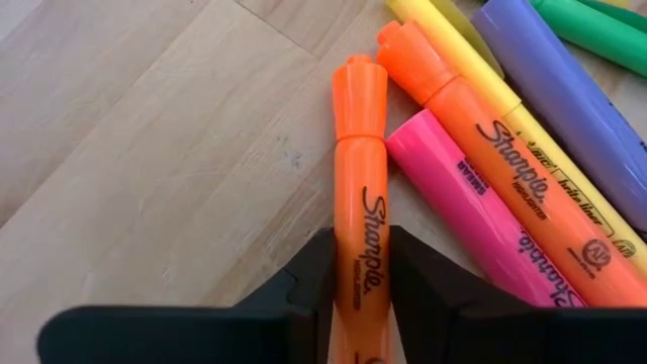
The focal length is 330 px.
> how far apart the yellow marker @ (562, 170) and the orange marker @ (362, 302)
~7.5 cm
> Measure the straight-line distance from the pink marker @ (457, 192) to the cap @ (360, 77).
~4.4 cm
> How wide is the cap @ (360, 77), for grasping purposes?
~1.6 cm
